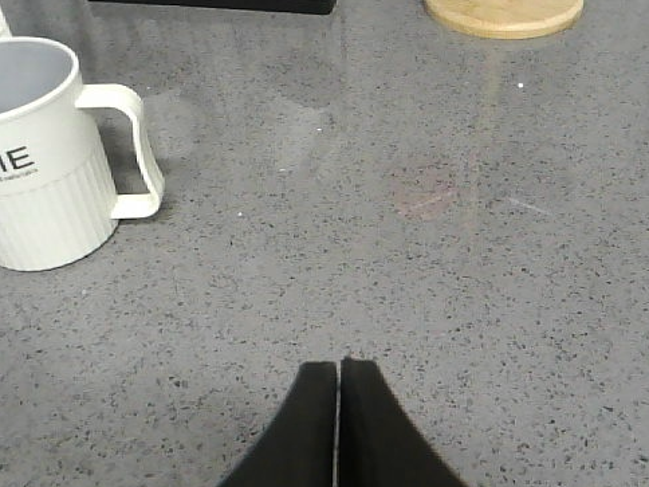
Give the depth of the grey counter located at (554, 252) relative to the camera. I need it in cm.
35.8 cm
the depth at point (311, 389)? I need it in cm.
10.0 cm
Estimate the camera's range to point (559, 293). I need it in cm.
33.6 cm
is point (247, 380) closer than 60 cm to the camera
Yes
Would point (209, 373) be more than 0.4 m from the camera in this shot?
No
